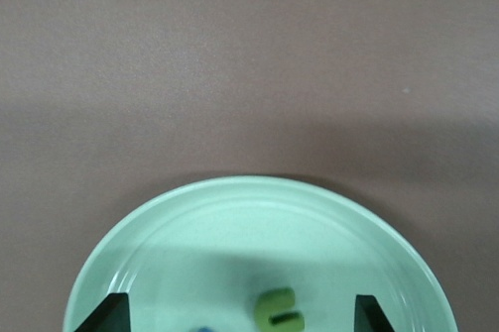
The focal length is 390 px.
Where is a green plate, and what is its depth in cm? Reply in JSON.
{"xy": [193, 256], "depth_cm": 20.8}
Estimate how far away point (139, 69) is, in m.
0.199
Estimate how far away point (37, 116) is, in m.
0.208
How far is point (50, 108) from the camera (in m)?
0.207
